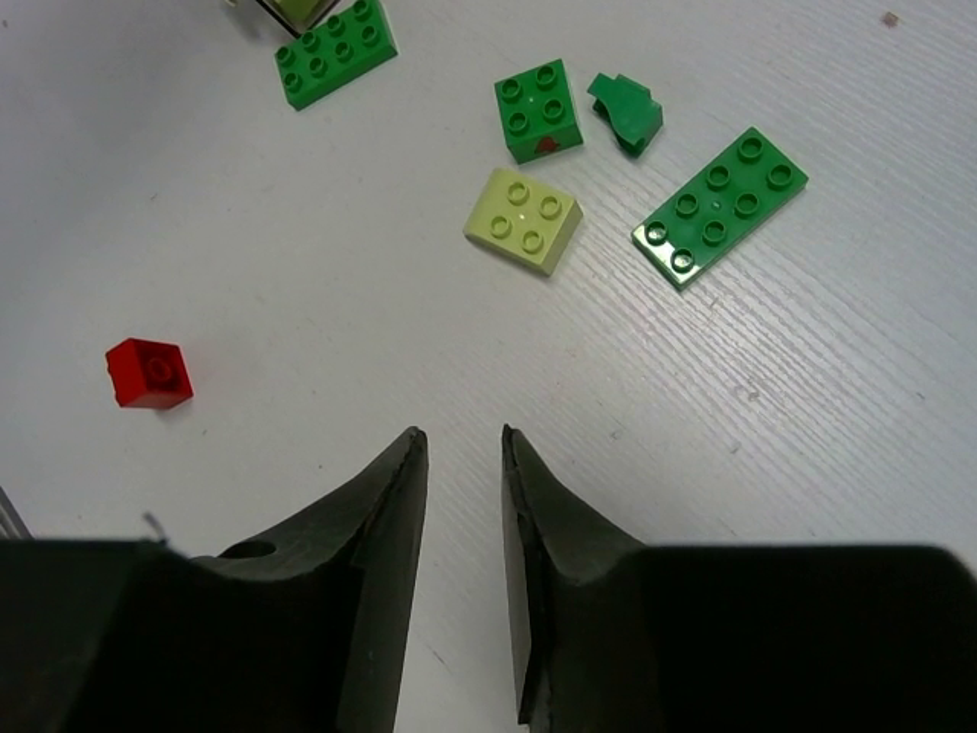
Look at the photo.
### To bring the red brick at (150, 371) horizontally closer to the yellow-green brick at (524, 220), is moving it leftward in the image the wrong way?
yes

### With columns numbered from the right edge, is the column shift that would bring the red brick at (150, 371) to the centre positive or negative?
negative

